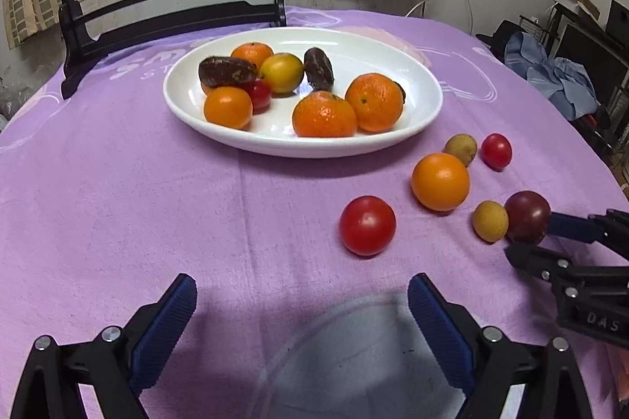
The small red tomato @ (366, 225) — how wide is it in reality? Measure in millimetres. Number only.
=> 31
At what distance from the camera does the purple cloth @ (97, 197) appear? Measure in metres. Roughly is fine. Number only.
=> 0.16
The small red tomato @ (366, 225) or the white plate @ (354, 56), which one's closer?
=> small red tomato
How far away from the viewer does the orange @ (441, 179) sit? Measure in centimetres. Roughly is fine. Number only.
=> 15
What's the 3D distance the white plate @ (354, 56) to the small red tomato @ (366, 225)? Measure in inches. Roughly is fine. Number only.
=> 10
